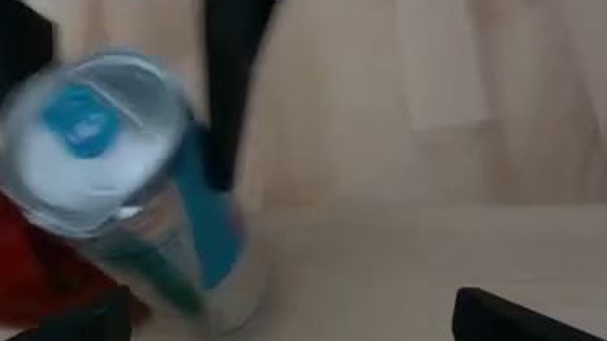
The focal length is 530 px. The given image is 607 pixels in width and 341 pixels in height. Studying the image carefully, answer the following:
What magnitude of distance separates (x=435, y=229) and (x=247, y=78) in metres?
0.137

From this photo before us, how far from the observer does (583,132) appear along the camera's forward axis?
299mm

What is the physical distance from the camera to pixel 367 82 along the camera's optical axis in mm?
338

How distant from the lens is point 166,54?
14.99 inches

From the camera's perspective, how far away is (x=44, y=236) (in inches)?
6.95

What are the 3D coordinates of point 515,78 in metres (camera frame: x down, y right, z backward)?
(-0.051, 0.119, -0.318)

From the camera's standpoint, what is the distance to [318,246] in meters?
0.260

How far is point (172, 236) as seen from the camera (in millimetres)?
144

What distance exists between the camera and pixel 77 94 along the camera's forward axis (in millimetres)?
141

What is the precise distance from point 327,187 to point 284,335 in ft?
0.331

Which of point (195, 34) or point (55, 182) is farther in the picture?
point (195, 34)

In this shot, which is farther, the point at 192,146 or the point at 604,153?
the point at 604,153

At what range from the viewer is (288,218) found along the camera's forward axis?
0.270 metres

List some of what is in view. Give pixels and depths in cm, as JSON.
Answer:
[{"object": "blue can", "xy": [125, 182], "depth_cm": 12.5}]

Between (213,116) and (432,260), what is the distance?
0.463ft

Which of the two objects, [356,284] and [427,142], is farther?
[427,142]

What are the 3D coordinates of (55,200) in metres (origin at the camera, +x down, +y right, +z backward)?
(0.007, -0.062, -0.126)

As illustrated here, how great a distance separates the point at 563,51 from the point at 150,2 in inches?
11.14
